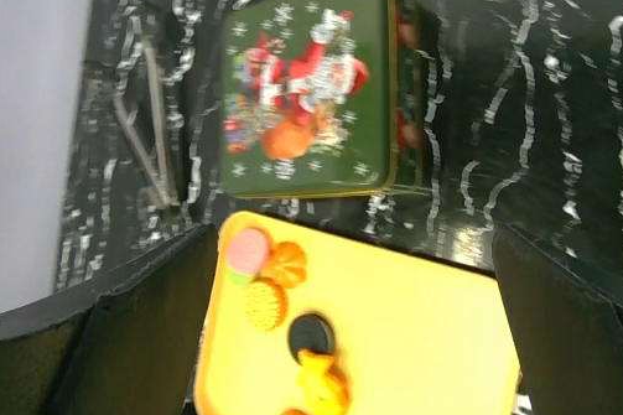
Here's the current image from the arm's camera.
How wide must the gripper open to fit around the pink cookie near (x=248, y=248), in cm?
4.9 cm

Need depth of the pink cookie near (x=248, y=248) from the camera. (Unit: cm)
46.6 cm

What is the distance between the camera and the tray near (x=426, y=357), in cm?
37.1 cm

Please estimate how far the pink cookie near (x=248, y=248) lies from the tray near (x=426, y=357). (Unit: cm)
19.7 cm

